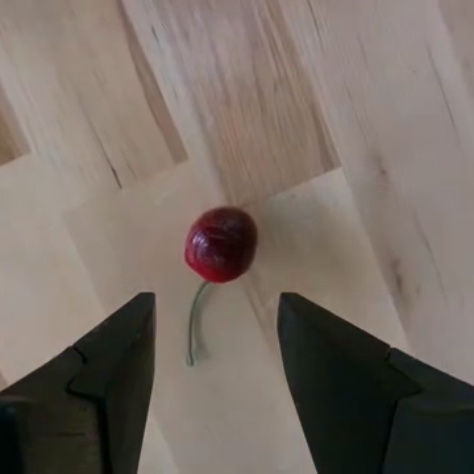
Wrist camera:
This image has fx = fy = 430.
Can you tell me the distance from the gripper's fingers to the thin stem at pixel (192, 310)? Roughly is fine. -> 0.04 metres.
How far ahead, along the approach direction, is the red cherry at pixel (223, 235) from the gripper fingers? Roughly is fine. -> The red cherry at pixel (223, 235): 0.02 metres.
